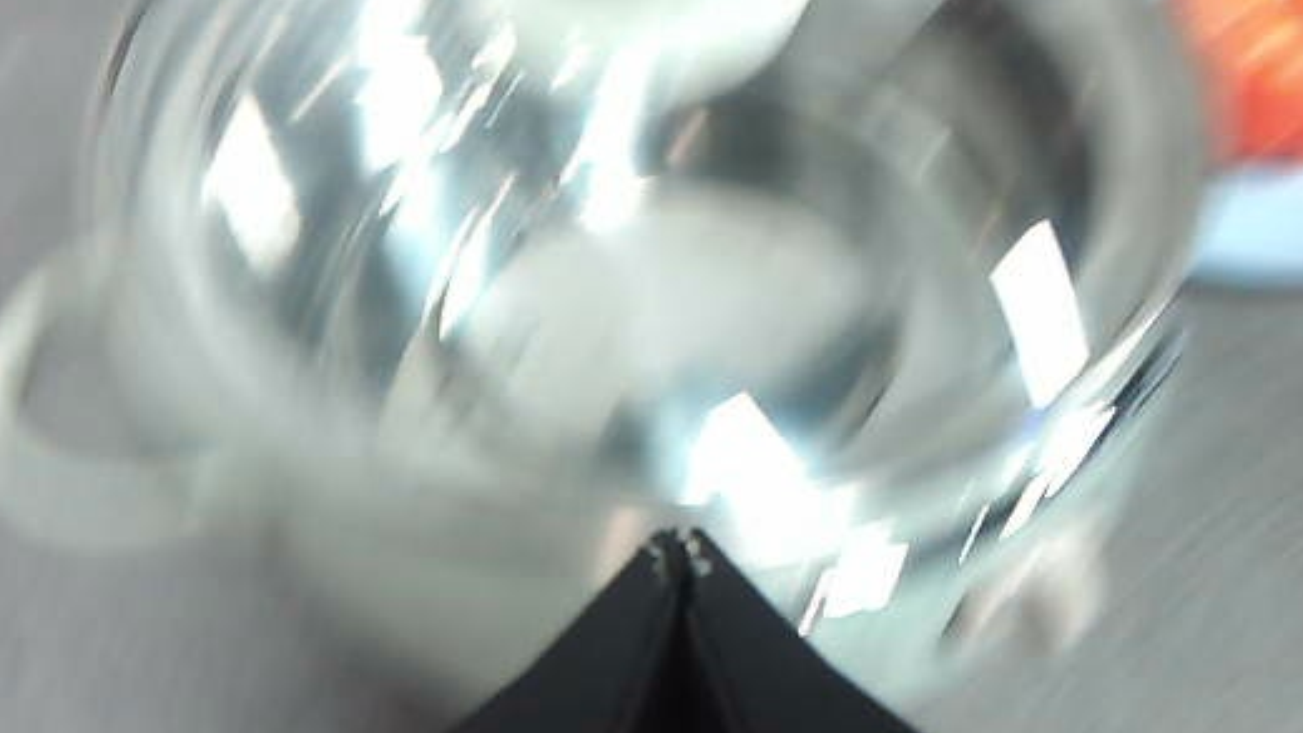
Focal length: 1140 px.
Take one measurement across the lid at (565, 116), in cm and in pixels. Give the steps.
Actual size ≈ 24.7 cm
Endpoints: (108, 90), (1201, 153)
Size in pixels = √((1201 - 108)² + (153 - 90)²) = 1095 px
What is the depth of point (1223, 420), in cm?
35.0
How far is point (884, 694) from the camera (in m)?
0.307
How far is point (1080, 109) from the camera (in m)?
0.285
